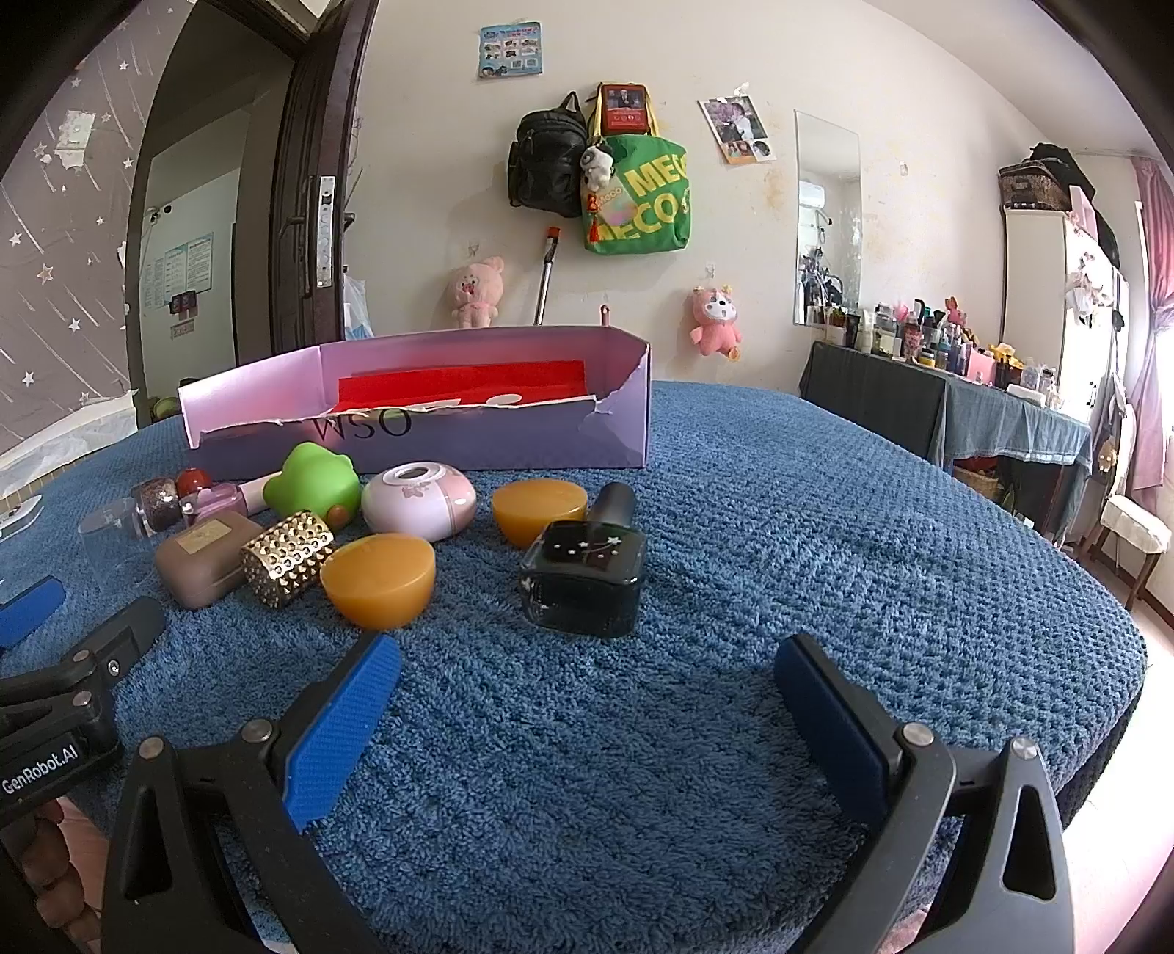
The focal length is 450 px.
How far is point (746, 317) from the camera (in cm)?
137.2
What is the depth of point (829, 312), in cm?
133.8
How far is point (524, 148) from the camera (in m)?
0.918
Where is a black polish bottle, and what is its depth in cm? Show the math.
Pixel: (587, 573)
Edge pixels: (529, 549), (643, 565)
Span in pixels = √((643 - 529)² + (565 - 549)²) = 115 px
Actual span ≈ 3.3 cm
Depth = focal length × actual span / span in pixels = 450 × 3.3 / 115 = 12.9 cm
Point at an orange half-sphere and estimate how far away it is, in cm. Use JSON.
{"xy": [378, 579], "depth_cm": 12.1}
